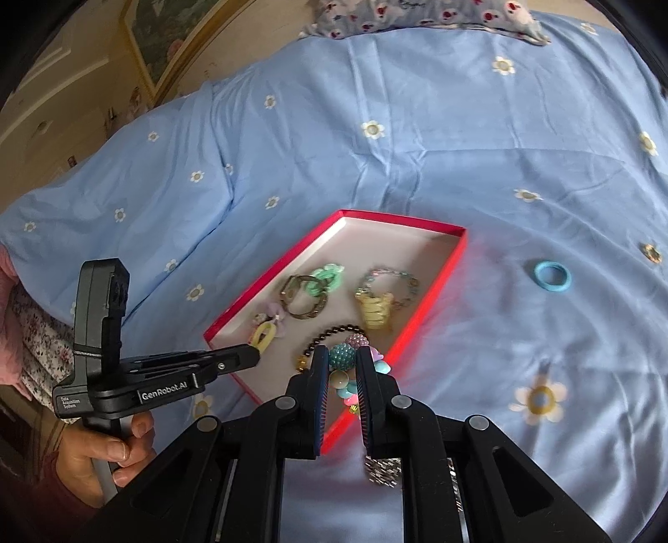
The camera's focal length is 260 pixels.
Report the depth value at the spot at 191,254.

about 67 cm

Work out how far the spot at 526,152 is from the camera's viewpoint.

about 31 cm

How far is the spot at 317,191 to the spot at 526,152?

about 45 cm

